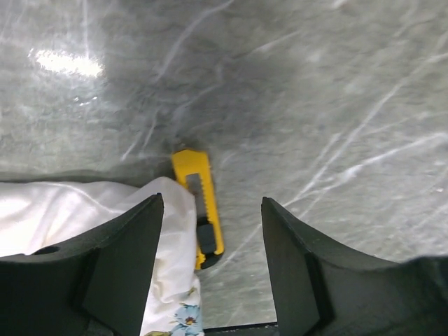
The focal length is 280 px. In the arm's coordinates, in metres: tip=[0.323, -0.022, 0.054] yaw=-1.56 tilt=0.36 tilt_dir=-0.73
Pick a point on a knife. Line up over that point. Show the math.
Knife: at (210, 242)
Spot straight below the gripper: (200, 166)
Offset right in the image ≈ 0.005 m
Offset up in the image ≈ -0.074 m
Image right, in the arm's axes = (cos(yaw), sin(yaw)) = (cos(-1.56), sin(-1.56)) = (0.011, -1.000)
Image up, in the arm's axes = (-sin(yaw), cos(yaw)) = (1.000, 0.011)
Move = offset right × image right + offset up × image up = 0.005 × (0.011, -1.000) + (-0.074) × (1.000, 0.011) = (-0.074, -0.006) m
New position = tip + move = (0.323, -0.022) + (-0.074, -0.006) = (0.249, -0.028) m
Length of the move = √((-0.074)² + (-0.006)²) = 0.074 m
Lined up to begin with (within 0.02 m)? 0.074 ≥ 0.02, so no
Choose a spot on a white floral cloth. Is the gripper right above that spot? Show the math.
White floral cloth: at (77, 218)
Spot straight below the gripper: (200, 166)
Offset right in the image ≈ -0.078 m
Offset up in the image ≈ -0.019 m
Image right, in the arm's axes = (cos(yaw), sin(yaw)) = (cos(-1.56), sin(-1.56)) = (0.011, -1.000)
Image up, in the arm's axes = (-sin(yaw), cos(yaw)) = (1.000, 0.011)
Move = offset right × image right + offset up × image up = -0.078 × (0.011, -1.000) + (-0.019) × (1.000, 0.011) = (-0.020, 0.078) m
New position = tip + move = (0.323, -0.022) + (-0.020, 0.078) = (0.303, 0.056) m
Length of the move = √((-0.020)² + 0.078²) = 0.081 m
Lined up (within 0.02 m)? 0.081 ≥ 0.02, so no
